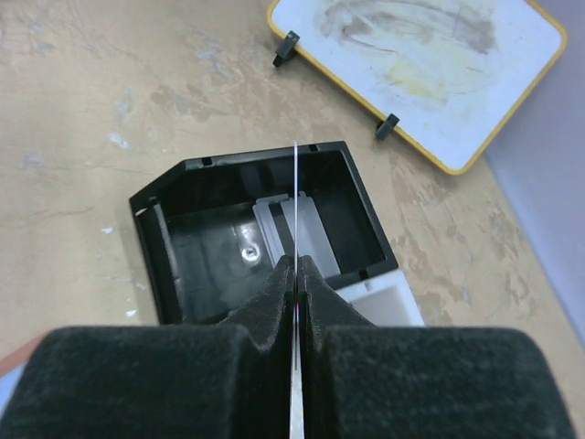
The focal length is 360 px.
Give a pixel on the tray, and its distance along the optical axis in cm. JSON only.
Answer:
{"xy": [160, 247], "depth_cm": 26.5}

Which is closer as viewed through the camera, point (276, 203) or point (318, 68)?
point (276, 203)

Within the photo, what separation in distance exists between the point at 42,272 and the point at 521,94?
0.517 m

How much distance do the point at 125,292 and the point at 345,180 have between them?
0.659ft

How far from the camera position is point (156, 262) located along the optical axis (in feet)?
0.875

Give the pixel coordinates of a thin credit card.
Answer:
(296, 188)

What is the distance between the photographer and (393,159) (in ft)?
1.435

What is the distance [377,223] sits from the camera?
0.967 ft

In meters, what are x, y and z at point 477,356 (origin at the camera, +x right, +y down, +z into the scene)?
(0.016, 0.012, 0.032)

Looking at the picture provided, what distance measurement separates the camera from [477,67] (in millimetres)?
416

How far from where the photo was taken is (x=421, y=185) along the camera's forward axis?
43.8 centimetres

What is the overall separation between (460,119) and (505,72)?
0.244 feet

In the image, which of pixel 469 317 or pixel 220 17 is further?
pixel 220 17

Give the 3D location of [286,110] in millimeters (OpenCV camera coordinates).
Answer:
(-14, -129, 407)

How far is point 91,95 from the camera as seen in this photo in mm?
332

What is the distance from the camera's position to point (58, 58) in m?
0.334

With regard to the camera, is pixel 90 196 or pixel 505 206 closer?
pixel 90 196

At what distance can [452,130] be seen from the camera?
0.423 meters

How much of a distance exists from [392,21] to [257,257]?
0.313 metres
